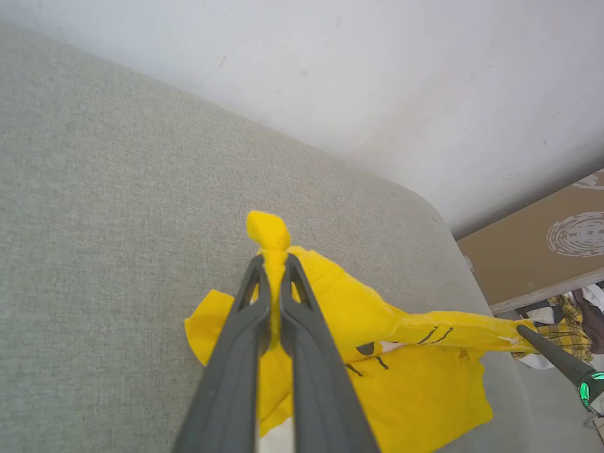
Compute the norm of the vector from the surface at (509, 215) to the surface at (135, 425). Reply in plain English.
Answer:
130.3 centimeters
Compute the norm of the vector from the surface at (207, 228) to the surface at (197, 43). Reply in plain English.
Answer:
33.9 centimeters
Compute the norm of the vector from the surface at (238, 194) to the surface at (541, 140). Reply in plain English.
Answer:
86.9 centimeters
